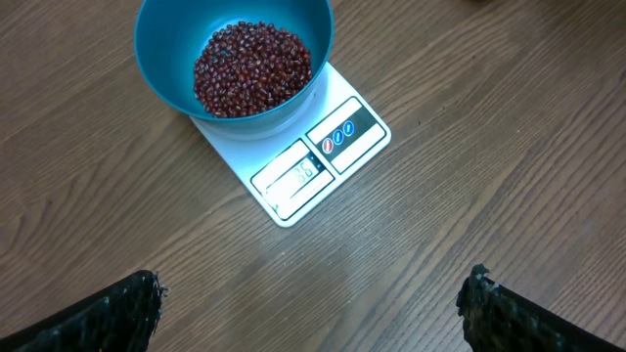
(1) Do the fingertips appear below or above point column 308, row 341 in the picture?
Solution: In the picture, the fingertips are above point column 308, row 341.
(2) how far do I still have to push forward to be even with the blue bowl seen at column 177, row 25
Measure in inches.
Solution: Along the gripper's pointing direction, the blue bowl seen at column 177, row 25 lies ahead of the fingertips by 10.5 inches.
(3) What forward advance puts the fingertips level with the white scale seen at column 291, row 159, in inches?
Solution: Depth-wise, along the approach, the white scale seen at column 291, row 159 lies in front of the fingers by 9.0 inches.
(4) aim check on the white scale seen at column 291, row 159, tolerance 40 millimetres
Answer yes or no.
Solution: No.
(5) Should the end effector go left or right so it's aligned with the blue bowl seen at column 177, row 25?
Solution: In this image, the blue bowl seen at column 177, row 25 sits on the gripper's left.
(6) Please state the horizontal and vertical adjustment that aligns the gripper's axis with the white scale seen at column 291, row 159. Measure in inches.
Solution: The in-plane displacement from the gripper axis to the white scale seen at column 291, row 159 amounts to 0.9 inches to the left and 2.2 inches down.
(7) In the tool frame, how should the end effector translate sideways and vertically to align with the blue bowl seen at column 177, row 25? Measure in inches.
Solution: To center the blue bowl seen at column 177, row 25 on the tool axis, the gripper moves 5.2 inches to the left and 2.7 inches up.
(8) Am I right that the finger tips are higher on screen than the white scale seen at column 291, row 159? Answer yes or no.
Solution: No.
